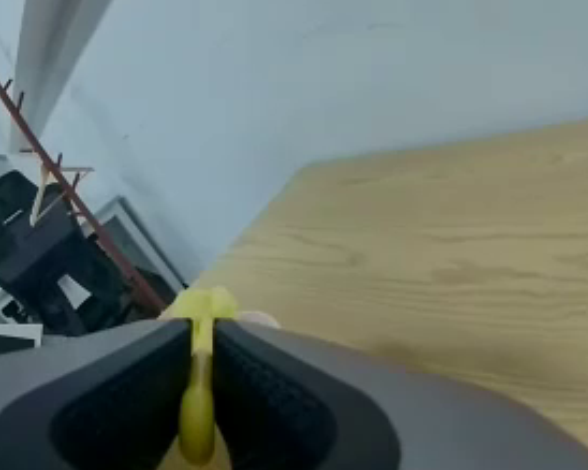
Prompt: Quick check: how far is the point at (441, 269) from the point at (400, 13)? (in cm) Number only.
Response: 33.4

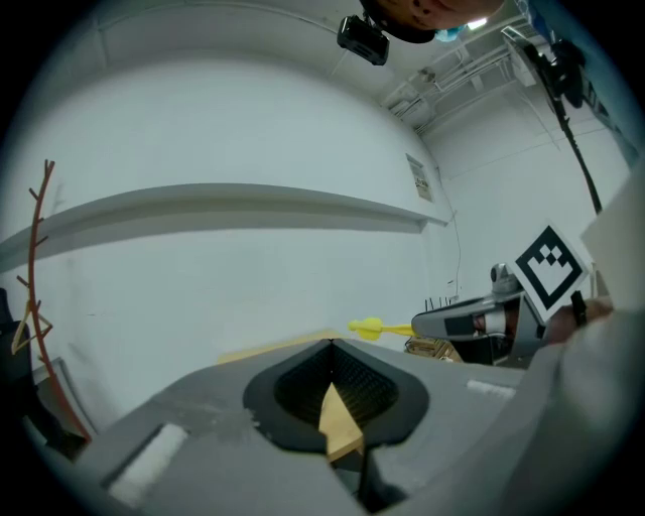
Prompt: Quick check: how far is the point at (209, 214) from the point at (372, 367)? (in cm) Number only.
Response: 81.7

